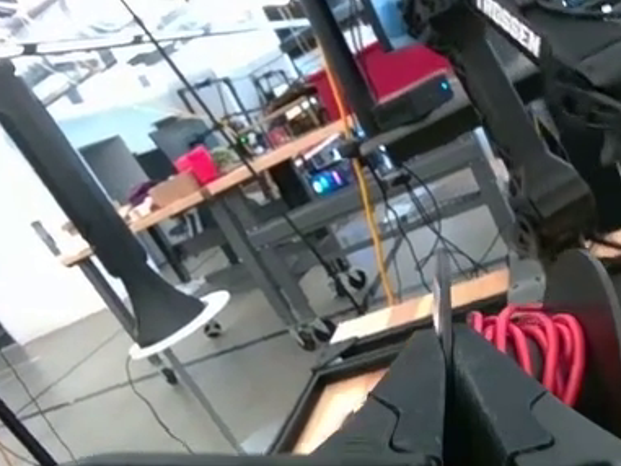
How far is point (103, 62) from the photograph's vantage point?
5260 millimetres

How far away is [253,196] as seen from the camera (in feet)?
9.570

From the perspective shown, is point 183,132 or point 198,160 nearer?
point 198,160

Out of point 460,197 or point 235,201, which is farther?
point 235,201

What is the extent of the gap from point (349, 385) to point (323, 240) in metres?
2.150

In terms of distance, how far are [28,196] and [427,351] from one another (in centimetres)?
599.3

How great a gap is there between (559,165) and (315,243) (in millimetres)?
2347

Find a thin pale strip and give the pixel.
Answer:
(439, 307)

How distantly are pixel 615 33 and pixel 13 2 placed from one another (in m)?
4.704

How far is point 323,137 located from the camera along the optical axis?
222.6 centimetres

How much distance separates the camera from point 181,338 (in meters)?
1.840

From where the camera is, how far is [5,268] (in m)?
5.433

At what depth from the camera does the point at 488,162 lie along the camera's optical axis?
6.885 ft

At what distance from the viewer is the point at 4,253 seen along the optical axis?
542.4 cm

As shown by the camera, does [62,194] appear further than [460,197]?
No

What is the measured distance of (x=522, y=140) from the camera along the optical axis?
542 mm

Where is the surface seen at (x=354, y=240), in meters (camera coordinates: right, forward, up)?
(0.241, 2.807, -0.041)

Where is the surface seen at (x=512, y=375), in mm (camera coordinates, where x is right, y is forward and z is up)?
(30, 74, -21)
